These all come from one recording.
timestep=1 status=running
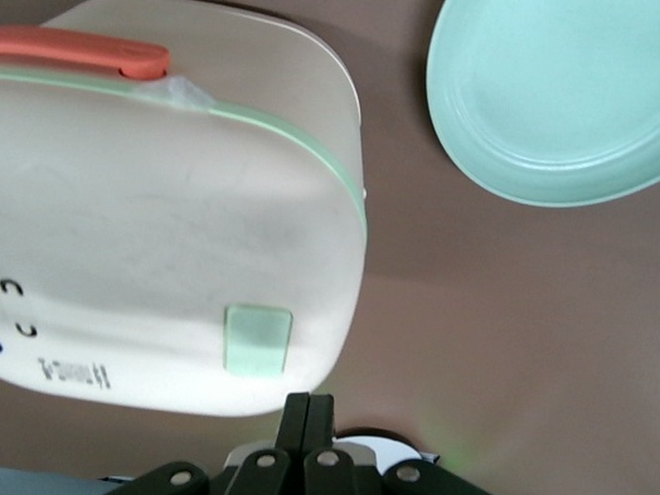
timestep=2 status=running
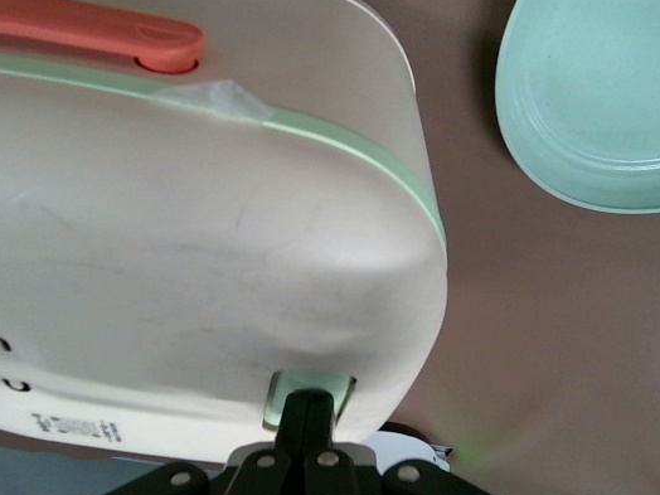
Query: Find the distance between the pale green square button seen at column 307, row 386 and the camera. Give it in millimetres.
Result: 150 millimeters
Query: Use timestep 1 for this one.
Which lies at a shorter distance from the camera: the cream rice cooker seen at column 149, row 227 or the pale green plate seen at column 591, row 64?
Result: The cream rice cooker
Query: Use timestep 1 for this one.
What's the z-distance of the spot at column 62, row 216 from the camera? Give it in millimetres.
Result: 164 millimeters
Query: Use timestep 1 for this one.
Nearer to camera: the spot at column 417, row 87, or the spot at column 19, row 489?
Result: The spot at column 417, row 87
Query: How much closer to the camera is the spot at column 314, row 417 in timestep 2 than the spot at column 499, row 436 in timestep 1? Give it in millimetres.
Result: 457 millimeters
